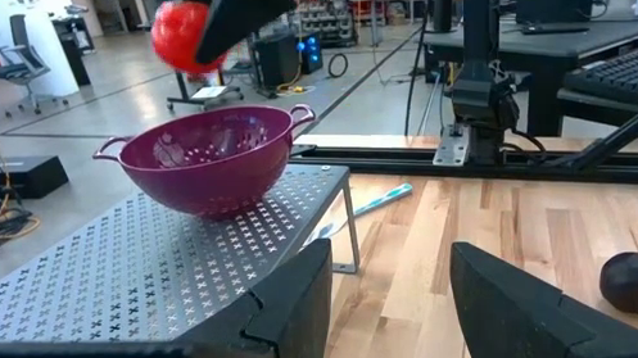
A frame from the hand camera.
The gripper's remaining advance to be level with the red tomato-like fruit @ x=177, y=28 is 20.2 centimeters.
To reach the dark round @ x=634, y=281, the hand has to go right.
Aiming the tool tip at the red tomato-like fruit @ x=177, y=28 without moving forward requires 13.0 centimeters to the left and 5.9 centimeters up.
From the hand camera's perspective, the dark round @ x=634, y=281 is offset from the gripper centerline by 15.7 centimeters down.
Counting only the direction the gripper points, the dark round @ x=634, y=281 is ahead of the jaw tips by 23.0 centimeters.
